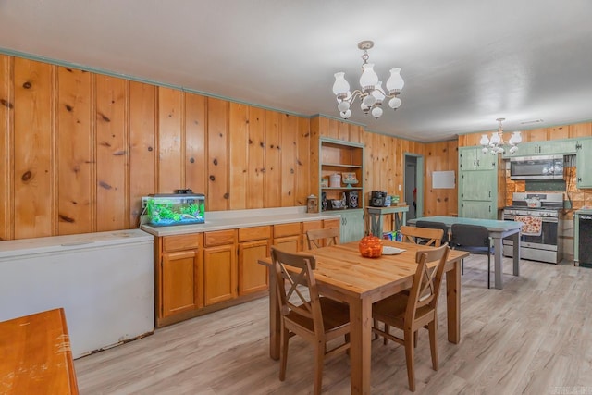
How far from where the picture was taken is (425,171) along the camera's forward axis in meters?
7.18

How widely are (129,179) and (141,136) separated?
466 mm

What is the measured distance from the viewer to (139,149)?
3.13 meters

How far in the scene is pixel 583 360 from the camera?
2223 mm

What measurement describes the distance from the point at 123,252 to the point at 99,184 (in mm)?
829

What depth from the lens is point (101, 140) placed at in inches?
114

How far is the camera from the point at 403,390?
6.26 feet

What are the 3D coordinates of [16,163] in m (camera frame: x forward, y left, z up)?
(2.51, 2.32, 0.28)

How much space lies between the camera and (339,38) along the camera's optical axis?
2.23 metres

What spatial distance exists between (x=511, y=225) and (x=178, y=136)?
4.35 meters

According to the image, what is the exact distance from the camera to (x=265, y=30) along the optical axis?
2.13 meters

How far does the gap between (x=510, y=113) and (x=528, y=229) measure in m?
2.01

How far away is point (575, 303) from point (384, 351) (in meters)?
2.48

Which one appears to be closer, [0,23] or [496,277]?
[0,23]

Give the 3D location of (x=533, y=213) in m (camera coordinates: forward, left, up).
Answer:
(5.01, -3.92, -0.26)

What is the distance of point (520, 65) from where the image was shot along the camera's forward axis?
108 inches

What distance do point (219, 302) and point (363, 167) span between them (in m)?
3.22

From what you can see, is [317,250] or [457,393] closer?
[457,393]

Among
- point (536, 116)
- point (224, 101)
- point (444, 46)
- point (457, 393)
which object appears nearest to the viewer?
point (457, 393)

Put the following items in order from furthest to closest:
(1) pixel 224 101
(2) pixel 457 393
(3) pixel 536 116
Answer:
(3) pixel 536 116 > (1) pixel 224 101 > (2) pixel 457 393

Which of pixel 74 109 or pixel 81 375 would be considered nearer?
pixel 81 375

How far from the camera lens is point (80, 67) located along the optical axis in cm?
276

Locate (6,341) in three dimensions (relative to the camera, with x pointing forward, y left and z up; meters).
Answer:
(1.03, 0.99, -0.49)
